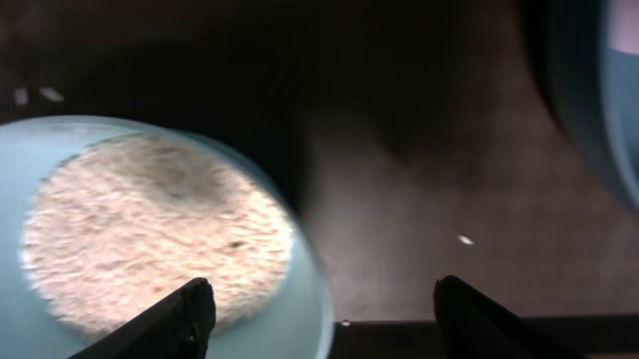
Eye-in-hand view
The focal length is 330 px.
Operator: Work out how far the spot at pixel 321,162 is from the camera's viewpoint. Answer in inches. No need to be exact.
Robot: ~5 in
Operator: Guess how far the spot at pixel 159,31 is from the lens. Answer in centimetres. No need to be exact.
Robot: ~11 cm
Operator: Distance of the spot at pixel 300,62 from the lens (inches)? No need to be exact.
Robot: ~5 in
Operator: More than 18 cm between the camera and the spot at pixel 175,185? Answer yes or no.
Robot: No
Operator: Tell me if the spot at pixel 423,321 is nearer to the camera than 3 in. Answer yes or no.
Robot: No
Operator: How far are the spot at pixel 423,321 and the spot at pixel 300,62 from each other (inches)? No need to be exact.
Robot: ~5 in
